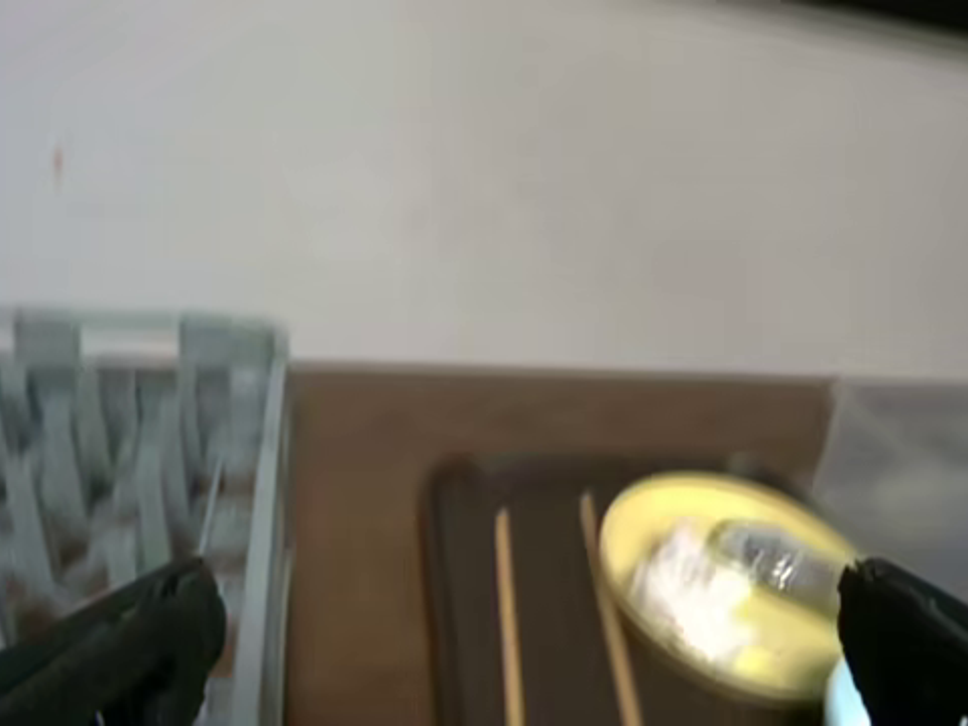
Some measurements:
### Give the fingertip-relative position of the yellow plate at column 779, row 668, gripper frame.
right 14.5 cm, down 24.8 cm, forward 18.7 cm

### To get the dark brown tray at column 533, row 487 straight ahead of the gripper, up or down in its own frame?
down

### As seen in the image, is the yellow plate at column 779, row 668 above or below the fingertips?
below

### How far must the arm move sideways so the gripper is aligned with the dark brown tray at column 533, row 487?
right 0.4 cm

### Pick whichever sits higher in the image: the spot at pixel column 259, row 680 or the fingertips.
the fingertips

